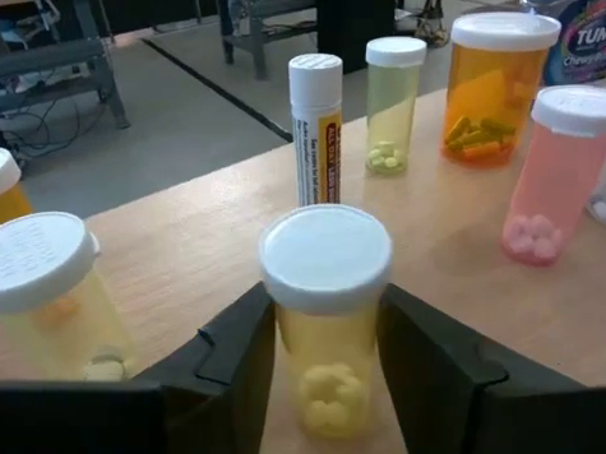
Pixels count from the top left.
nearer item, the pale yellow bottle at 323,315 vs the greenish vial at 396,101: the pale yellow bottle
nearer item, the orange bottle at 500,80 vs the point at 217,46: the orange bottle at 500,80
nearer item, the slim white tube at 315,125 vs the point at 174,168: the slim white tube at 315,125
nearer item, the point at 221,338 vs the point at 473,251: the point at 221,338
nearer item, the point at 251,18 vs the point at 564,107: the point at 564,107
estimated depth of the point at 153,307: 15.4cm
